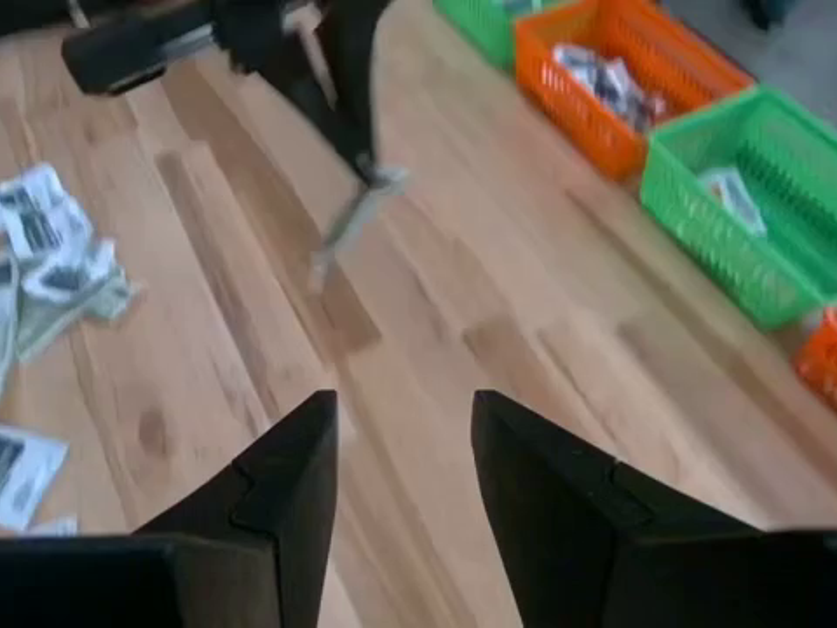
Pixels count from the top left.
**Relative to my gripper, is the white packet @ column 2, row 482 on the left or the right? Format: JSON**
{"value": "left"}

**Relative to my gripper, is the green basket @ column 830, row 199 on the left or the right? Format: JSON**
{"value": "right"}

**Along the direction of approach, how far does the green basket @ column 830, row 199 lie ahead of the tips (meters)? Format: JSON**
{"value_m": 0.287}

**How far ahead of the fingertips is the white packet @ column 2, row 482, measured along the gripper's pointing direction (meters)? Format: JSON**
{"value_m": 0.169}

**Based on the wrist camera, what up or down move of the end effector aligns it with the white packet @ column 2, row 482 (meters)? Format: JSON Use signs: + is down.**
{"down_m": 0.147}

